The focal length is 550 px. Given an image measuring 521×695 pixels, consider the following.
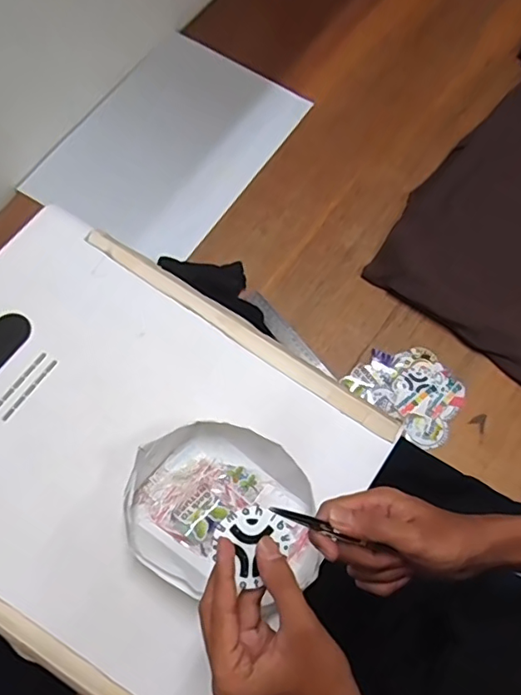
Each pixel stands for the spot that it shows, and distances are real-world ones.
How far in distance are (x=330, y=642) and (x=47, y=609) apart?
0.312m

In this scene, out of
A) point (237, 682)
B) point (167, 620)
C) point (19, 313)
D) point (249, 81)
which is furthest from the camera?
point (249, 81)

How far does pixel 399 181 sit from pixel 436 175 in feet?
0.222

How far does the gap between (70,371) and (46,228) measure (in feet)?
0.605

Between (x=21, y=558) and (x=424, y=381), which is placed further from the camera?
(x=424, y=381)

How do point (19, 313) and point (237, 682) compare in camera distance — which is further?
point (19, 313)

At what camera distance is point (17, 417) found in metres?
0.602

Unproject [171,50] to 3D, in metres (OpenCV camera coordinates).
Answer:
(-0.150, -0.508, 1.046)

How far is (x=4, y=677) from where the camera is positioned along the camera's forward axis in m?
0.650

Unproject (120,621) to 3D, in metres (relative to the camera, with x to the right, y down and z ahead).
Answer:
(-0.138, 0.270, 0.527)

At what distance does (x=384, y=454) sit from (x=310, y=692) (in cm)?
30.2

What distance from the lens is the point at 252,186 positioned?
942mm

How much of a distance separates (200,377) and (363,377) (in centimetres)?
27.4

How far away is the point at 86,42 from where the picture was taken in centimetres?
104.4

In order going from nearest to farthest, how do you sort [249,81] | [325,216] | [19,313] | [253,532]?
[253,532] → [19,313] → [325,216] → [249,81]

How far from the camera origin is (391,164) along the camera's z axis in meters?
0.981

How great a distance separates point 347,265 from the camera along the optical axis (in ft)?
2.885

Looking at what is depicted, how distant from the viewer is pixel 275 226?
2.973 feet

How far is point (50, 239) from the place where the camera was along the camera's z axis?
687 millimetres

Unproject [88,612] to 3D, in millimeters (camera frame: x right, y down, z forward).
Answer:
(-167, 259, 526)

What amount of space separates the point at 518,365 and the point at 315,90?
59.8 cm

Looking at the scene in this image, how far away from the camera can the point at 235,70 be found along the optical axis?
103.0 cm
